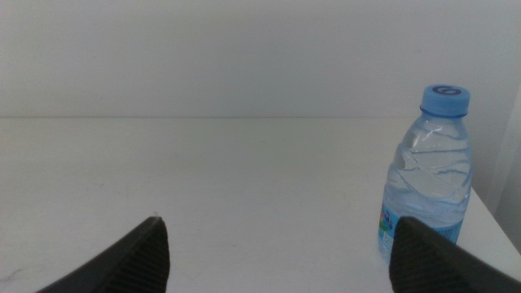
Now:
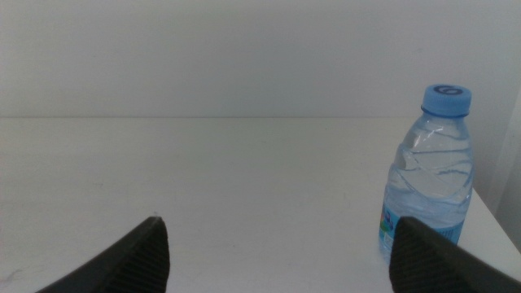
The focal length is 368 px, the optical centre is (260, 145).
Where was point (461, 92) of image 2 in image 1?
[460, 92]
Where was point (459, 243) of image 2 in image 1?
[458, 243]
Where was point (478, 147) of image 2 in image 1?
[477, 147]
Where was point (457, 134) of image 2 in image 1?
[456, 134]
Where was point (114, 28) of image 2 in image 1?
[114, 28]
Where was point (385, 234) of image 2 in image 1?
[384, 234]
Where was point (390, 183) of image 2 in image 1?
[389, 183]
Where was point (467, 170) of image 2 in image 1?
[466, 170]
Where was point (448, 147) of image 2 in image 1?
[447, 147]
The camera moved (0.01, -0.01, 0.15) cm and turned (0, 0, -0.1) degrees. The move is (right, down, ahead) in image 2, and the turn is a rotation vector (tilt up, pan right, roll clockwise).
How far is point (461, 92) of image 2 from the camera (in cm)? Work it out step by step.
In image 1: (460, 92)
Lens distortion: small
With the camera's turn undone = (460, 92) rotated by (0, 0, 0.1) degrees = (460, 92)
Disparity in x = 460 - 461 = -1 px, too small to triangulate
Depth ≈ 25.9 cm
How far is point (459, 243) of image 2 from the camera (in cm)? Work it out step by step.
In image 1: (458, 243)
Lens distortion: small
With the camera's turn undone = (458, 243) rotated by (0, 0, 0.1) degrees = (458, 243)
Disparity in x = 458 - 459 = -1 px, too small to triangulate
Depth ≈ 34.9 cm
